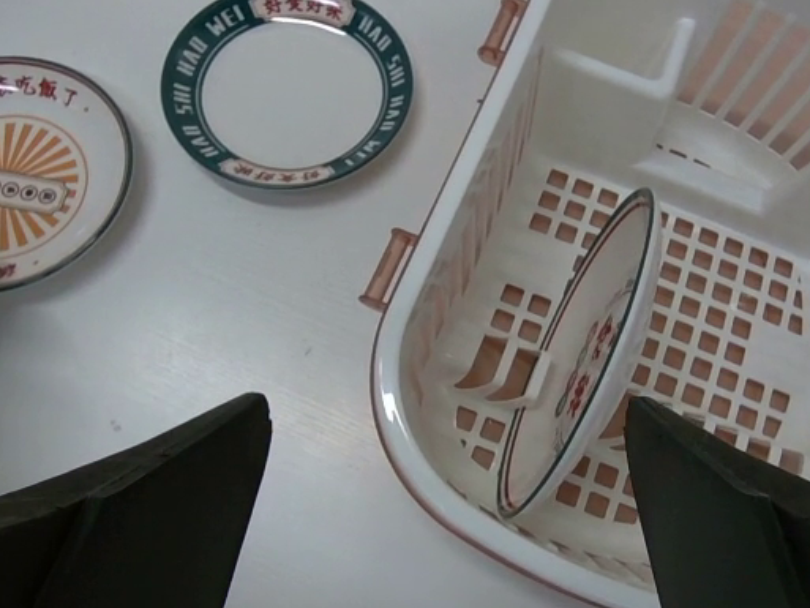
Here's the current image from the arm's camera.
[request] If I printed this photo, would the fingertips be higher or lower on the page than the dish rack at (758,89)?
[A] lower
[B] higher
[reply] A
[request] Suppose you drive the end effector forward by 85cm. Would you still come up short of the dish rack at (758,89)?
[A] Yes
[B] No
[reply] B
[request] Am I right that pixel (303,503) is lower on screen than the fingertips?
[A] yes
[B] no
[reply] A
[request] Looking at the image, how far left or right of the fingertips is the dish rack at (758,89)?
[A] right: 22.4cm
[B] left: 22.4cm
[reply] A
